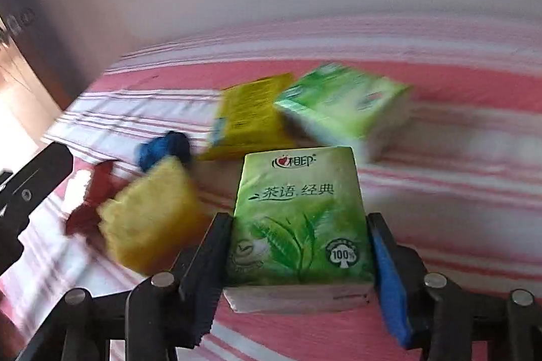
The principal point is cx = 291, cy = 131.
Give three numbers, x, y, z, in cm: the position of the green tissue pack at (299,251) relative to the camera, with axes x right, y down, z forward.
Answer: (0.2, 3.6, 9.6)
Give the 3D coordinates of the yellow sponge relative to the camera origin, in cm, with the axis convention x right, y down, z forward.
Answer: (-7.8, 4.5, 16.5)
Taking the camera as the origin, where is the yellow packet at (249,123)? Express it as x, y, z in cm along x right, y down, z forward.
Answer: (-2.8, -1.0, 20.2)
